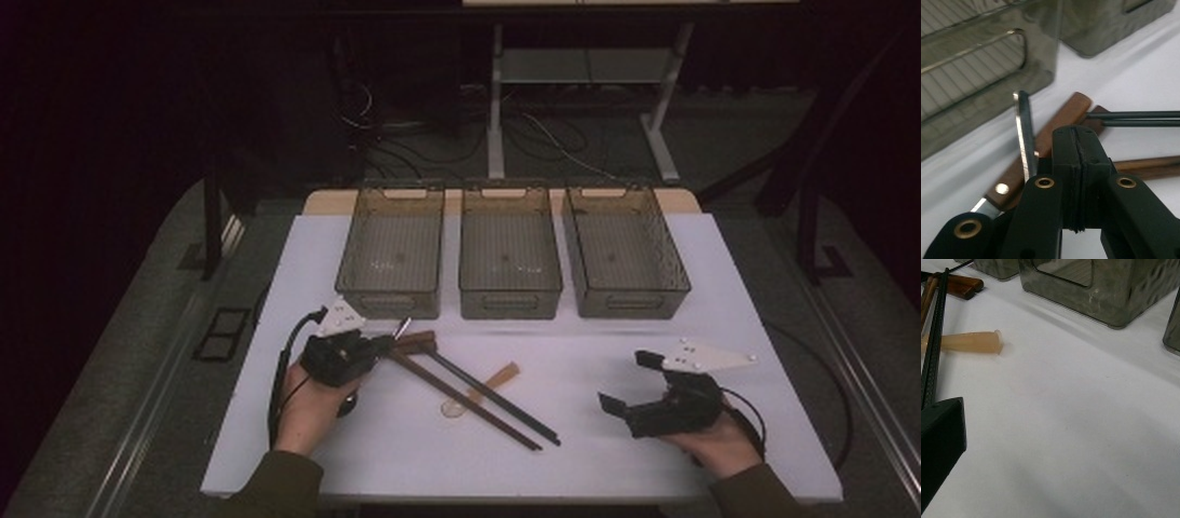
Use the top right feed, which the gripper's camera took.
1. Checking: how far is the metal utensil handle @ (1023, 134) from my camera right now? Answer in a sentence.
Judging by eye, the metal utensil handle @ (1023, 134) is 15 centimetres from the camera.
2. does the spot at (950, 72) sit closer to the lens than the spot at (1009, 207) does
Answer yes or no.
No
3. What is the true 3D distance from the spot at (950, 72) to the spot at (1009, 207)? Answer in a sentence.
From the spot at (950, 72) to the spot at (1009, 207) it is 13 centimetres.
